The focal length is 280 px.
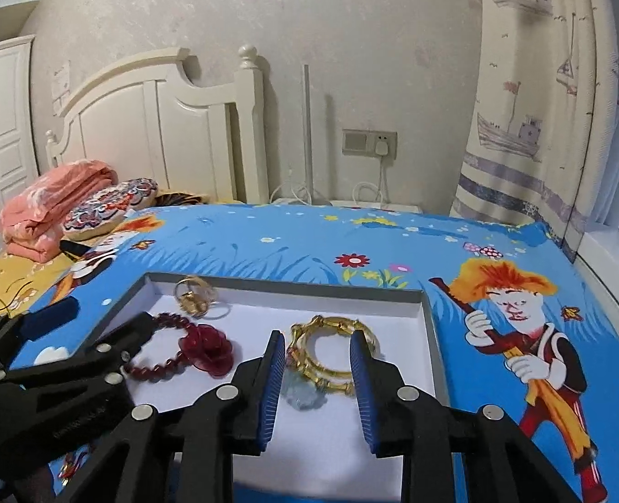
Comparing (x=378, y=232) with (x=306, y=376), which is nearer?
(x=306, y=376)

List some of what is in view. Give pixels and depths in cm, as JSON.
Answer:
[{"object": "pale blue charm", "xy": [303, 392], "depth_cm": 17.2}]

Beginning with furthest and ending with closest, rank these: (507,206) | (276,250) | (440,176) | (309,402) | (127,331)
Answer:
(440,176)
(507,206)
(276,250)
(309,402)
(127,331)

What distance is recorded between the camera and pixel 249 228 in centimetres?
43.0

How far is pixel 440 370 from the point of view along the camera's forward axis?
6.37 inches

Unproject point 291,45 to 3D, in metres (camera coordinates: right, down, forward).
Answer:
(-0.063, -0.675, 0.739)

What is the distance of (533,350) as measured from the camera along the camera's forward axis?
0.627 feet

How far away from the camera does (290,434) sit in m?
0.155

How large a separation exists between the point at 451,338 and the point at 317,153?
802mm

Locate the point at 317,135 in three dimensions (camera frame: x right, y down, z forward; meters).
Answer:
(0.025, -0.383, 0.878)

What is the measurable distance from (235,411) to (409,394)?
51 mm

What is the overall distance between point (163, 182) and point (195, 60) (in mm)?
526

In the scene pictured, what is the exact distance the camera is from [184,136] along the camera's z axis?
936 millimetres

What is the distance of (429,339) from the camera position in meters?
0.195

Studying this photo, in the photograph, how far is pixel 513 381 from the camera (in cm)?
16.8

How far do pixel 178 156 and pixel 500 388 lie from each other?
1164mm

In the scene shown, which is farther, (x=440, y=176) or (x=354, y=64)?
(x=440, y=176)

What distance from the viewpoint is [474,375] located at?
18.2cm
